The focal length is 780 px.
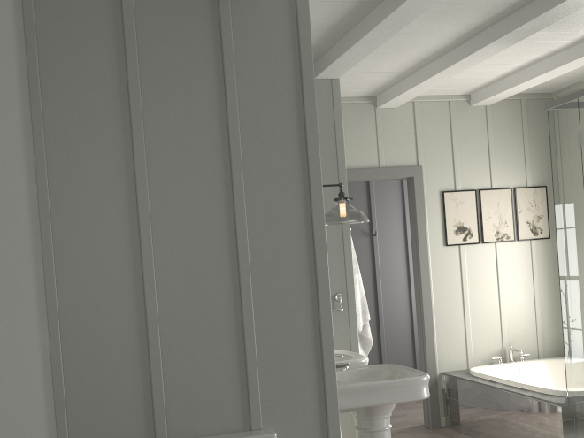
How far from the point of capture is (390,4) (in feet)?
13.2

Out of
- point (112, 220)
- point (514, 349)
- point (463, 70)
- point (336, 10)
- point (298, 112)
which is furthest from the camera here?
point (514, 349)

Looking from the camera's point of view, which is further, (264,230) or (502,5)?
(502,5)

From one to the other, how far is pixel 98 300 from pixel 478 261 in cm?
426

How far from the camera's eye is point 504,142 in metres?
6.82

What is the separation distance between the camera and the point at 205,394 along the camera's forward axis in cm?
321

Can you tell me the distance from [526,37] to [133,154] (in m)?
2.62

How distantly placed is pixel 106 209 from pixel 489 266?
14.2 feet

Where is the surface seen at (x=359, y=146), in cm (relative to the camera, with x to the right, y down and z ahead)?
(55, -59, 646)

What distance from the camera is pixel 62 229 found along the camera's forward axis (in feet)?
10.2

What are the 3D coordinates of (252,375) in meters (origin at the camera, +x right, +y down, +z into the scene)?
(-0.17, 0.66, 3.26)

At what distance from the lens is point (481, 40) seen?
485cm

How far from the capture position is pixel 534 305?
679 cm

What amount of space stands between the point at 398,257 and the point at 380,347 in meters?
0.92

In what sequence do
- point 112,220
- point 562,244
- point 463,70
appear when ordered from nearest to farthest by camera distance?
point 112,220 → point 562,244 → point 463,70

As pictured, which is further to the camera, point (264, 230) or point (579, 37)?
point (579, 37)

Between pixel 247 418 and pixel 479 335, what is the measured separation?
12.5ft

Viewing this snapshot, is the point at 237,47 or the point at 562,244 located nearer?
the point at 237,47

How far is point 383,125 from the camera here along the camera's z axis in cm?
653

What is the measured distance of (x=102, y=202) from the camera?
3160mm

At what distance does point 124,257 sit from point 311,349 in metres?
0.89

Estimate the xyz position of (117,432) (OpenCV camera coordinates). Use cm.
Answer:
(-71, 86, 310)

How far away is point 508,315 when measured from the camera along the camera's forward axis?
671 centimetres
